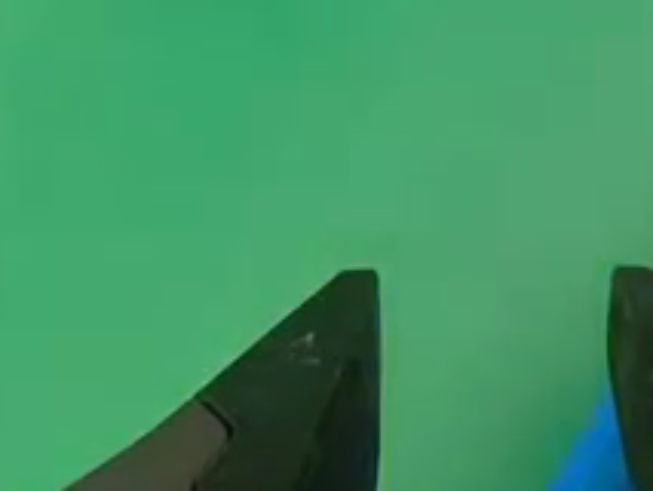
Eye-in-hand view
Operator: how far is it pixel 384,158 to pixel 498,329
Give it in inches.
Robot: 1.9 inches
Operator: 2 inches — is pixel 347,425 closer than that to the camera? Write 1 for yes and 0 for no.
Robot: 0
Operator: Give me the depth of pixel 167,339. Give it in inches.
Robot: 9.6 inches
